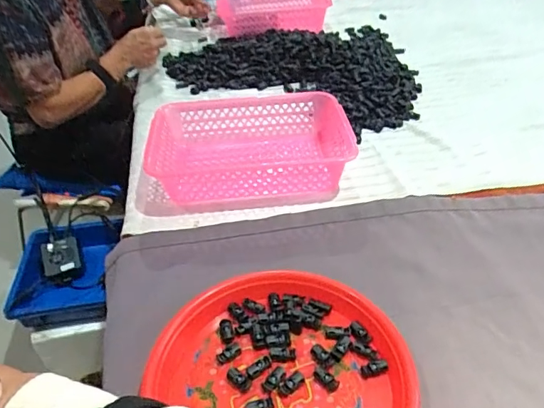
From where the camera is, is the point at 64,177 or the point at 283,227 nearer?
the point at 283,227

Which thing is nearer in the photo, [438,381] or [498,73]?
[438,381]

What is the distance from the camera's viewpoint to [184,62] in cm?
108.0

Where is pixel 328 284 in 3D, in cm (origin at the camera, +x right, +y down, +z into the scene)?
(6.5, 9.3, 52.7)

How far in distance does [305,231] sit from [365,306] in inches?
6.45

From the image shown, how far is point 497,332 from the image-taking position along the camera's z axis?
0.50 meters

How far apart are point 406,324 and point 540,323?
14.9cm

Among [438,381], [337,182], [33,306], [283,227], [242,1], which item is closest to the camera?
[438,381]

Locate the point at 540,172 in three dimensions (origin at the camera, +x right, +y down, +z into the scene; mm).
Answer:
(426, -50, 726)

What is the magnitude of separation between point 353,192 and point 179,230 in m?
0.27

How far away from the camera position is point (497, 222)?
0.64 metres

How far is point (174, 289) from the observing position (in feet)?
1.89

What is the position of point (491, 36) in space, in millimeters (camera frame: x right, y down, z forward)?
(560, -426, 1165)

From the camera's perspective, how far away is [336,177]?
0.70 metres

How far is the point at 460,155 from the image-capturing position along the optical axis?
30.53 inches

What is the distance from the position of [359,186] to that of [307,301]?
256mm

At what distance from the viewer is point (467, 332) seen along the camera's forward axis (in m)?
0.51

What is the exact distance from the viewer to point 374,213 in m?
0.66

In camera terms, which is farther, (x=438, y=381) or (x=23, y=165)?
(x=23, y=165)

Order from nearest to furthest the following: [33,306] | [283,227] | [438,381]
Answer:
[438,381]
[283,227]
[33,306]

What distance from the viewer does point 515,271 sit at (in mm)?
564

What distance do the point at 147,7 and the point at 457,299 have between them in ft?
3.74

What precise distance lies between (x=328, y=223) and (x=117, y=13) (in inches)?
38.83
